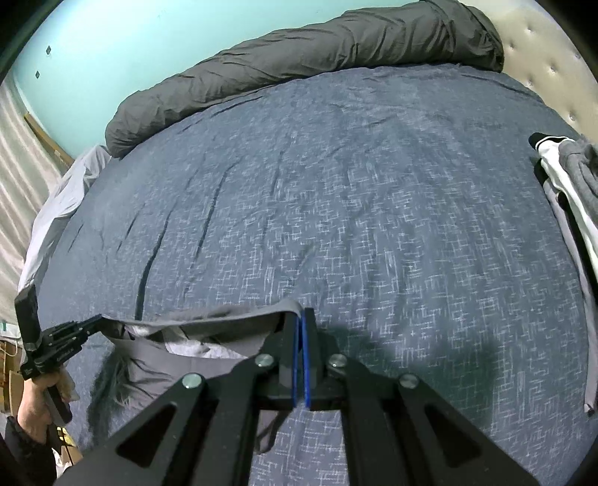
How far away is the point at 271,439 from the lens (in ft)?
0.550

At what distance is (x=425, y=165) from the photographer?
0.898 feet

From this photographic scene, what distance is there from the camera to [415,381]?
6.4 cm

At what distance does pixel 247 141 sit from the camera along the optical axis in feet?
1.481

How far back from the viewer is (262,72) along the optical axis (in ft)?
1.915

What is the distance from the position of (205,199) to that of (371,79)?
0.549 meters

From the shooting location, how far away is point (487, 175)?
0.230 m

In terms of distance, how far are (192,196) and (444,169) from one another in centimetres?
43.2

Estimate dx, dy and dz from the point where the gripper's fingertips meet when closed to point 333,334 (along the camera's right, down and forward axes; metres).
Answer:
(0.033, 0.038, 0.079)

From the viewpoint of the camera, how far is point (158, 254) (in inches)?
13.59

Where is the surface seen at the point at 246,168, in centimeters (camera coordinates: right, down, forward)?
(-9.5, -16.0, 39.0)

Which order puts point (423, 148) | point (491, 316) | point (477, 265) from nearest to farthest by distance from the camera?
point (491, 316), point (477, 265), point (423, 148)

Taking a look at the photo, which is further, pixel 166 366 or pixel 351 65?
pixel 351 65

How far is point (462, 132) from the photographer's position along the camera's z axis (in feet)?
0.933

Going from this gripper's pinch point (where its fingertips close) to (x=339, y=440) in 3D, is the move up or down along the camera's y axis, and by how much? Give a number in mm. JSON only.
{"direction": "down", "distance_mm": 123}

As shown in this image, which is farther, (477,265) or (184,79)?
(184,79)

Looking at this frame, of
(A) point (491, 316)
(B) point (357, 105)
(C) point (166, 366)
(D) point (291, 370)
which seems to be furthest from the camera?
(B) point (357, 105)

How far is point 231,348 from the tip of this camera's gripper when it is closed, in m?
0.100

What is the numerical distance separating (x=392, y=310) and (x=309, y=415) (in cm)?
12.5

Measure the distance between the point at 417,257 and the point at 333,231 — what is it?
102mm

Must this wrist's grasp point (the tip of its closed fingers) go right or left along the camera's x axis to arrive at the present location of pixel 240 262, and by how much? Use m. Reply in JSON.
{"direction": "left", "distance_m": 0.074}

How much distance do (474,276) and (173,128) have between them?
1.003 meters

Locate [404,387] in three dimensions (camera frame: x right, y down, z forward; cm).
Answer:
(3.6, 4.4, 6.2)

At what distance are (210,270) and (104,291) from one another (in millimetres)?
305

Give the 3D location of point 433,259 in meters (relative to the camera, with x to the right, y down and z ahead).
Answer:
(0.141, 0.004, 0.209)

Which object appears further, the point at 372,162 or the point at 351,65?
the point at 351,65

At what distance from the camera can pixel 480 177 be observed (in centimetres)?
23.3
